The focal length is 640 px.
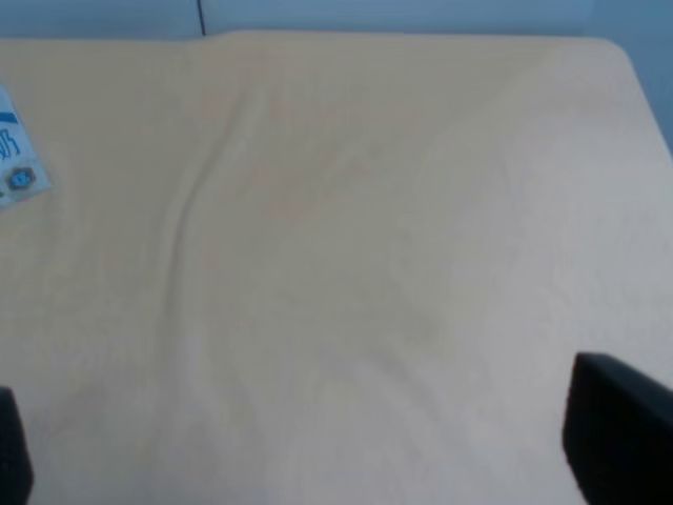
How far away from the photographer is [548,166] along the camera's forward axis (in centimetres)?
53.5

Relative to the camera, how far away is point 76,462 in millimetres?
381

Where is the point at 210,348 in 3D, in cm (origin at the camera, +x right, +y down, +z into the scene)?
(-8.7, 5.5, 42.7)

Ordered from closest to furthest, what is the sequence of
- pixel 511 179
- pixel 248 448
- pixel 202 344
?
pixel 248 448 < pixel 202 344 < pixel 511 179

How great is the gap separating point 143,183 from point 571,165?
1.141 ft

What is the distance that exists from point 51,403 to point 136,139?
23.6 centimetres

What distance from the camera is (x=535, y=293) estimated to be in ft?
1.509

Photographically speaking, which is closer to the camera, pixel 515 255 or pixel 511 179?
pixel 515 255

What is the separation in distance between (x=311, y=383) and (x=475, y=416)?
105 millimetres

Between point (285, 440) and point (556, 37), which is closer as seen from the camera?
point (285, 440)

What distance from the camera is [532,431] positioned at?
1.308 feet

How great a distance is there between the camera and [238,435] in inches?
15.46

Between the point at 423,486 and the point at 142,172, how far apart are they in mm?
324

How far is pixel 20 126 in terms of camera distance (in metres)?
0.473

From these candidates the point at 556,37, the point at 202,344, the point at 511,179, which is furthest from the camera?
the point at 556,37

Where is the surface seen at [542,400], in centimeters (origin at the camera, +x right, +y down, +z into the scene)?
(12.6, 8.5, 41.1)

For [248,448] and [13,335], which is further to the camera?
[13,335]

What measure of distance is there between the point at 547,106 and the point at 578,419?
20.24 inches

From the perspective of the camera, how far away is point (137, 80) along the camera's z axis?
1.929 ft

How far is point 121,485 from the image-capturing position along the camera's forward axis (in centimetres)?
37.3

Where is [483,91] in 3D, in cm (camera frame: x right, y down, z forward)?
(12.8, -15.9, 59.1)

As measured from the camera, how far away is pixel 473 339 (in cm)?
43.6

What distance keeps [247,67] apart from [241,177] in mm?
139
